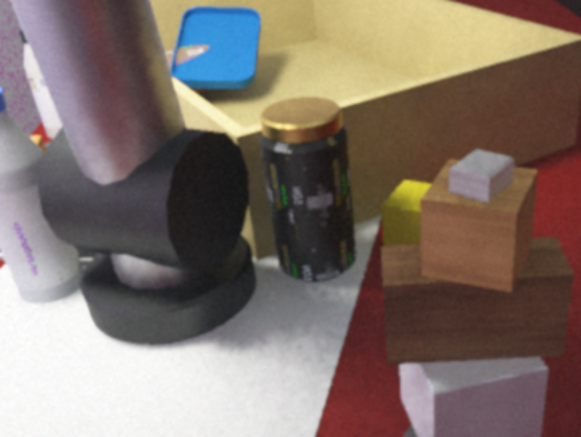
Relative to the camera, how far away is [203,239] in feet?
1.737

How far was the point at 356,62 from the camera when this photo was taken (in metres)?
1.112

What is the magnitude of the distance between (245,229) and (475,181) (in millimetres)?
372

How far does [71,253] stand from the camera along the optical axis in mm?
621

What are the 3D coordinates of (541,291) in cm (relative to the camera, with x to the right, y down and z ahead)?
(11.7, 3.3, 31.3)

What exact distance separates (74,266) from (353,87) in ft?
1.722

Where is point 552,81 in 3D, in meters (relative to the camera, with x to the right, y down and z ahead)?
(0.276, -0.144, 0.722)

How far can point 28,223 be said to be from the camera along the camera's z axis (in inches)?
22.95

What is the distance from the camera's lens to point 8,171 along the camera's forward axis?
1.842 feet

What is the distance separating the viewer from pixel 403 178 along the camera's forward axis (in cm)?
68.0

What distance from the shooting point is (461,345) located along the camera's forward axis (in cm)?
33.2

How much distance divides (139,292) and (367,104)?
0.840ft

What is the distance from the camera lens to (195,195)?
514 millimetres
